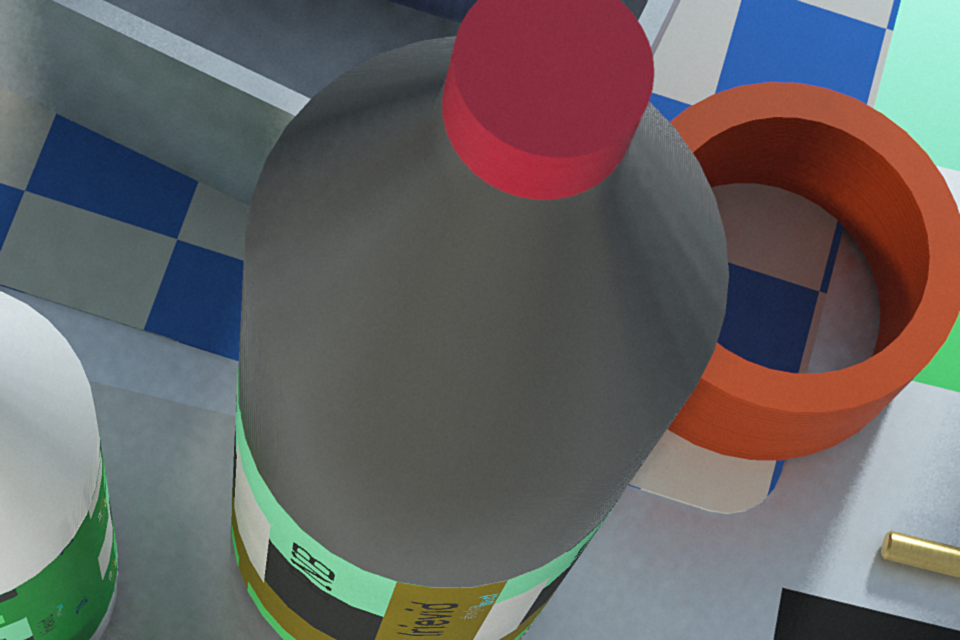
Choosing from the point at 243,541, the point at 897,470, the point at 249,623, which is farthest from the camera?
the point at 897,470

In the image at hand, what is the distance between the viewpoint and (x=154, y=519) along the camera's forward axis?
2.014 feet

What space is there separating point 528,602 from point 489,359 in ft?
0.498

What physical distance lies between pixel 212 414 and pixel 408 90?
0.912ft

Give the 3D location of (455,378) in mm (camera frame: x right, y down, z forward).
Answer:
(-4, 10, 367)

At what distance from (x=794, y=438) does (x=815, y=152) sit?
3.35 inches

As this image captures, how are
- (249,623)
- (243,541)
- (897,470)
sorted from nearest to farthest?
1. (243,541)
2. (249,623)
3. (897,470)

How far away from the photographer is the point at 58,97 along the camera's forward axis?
2.090 feet

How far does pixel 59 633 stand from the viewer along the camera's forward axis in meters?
0.548

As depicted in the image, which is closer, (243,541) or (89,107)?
(243,541)

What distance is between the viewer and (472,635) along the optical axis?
513mm

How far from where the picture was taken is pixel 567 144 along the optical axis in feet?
1.055

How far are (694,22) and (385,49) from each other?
9.7 cm

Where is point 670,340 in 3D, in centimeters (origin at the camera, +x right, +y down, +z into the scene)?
(3.3, 0.4, 38.1)

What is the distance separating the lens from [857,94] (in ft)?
2.238

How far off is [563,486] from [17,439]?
12.3cm

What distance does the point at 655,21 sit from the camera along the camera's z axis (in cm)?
59.7

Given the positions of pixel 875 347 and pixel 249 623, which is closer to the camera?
pixel 249 623

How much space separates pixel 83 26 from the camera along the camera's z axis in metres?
0.585

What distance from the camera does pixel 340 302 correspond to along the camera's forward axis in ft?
1.217

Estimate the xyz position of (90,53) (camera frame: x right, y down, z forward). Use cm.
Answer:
(-10.5, -7.2, 59.9)

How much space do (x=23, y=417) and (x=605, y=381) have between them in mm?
137
